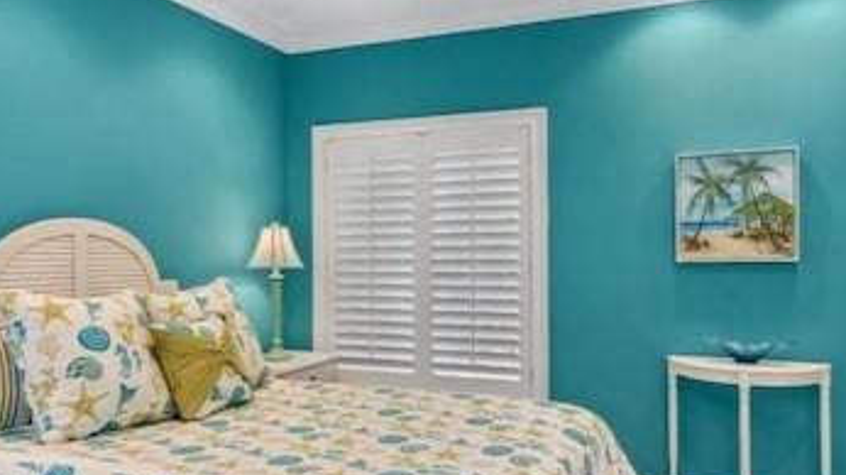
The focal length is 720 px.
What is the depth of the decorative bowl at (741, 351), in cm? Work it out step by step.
Edge pixels: (710, 341), (782, 345)
Real span ≈ 34.9 cm
Span in the image = √((782 − 710)² + (345 − 341)²) = 72 px
Distance from the camera = focal length × real span ÷ span in the image = 720 × 34.9 ÷ 72 = 349.0 cm
